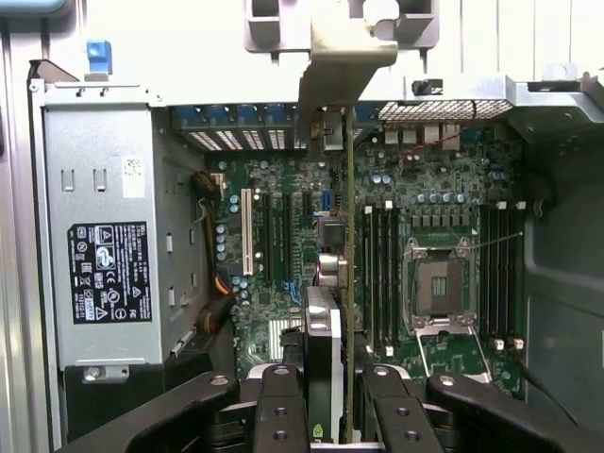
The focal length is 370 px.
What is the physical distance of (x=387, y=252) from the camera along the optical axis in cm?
38.3

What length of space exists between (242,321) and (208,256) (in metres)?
0.076

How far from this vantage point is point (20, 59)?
0.386 m

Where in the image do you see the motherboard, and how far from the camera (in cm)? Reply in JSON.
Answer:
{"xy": [444, 189], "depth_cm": 38.4}

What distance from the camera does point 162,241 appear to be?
0.813ft

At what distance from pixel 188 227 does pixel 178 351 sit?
101 millimetres

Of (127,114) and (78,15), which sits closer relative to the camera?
(127,114)

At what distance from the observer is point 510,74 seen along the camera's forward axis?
39.9cm

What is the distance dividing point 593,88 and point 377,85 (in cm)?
14.5

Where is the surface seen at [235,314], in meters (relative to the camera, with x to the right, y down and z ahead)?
(-0.067, 0.086, 0.381)

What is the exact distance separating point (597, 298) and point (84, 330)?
384mm

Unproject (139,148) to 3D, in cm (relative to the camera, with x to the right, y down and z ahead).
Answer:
(-10.1, -5.2, 23.1)

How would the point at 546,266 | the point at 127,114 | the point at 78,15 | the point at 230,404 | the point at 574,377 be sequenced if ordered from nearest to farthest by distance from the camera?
the point at 230,404
the point at 127,114
the point at 574,377
the point at 546,266
the point at 78,15

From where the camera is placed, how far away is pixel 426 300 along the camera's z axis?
0.387m

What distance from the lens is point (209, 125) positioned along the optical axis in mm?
268

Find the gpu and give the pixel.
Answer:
[347,282]

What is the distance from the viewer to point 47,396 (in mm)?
235

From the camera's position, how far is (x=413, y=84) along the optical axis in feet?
0.753
